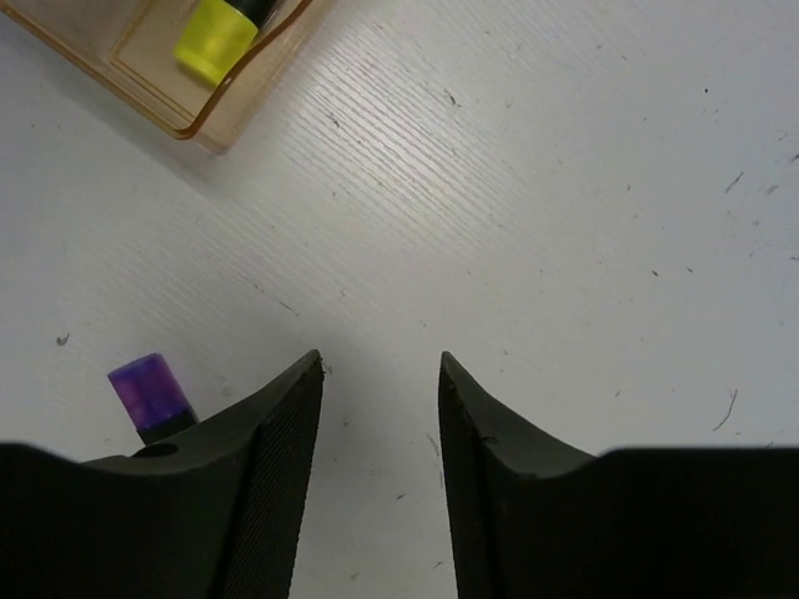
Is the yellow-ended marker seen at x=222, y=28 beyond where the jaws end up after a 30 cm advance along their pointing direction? no
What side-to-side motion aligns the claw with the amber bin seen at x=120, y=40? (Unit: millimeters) 128 mm to the left or so.
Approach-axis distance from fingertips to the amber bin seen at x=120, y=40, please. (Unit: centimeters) The amber bin seen at x=120, y=40: 16.2 cm.
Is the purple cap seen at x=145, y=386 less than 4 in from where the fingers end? no
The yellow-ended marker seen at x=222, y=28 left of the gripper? yes
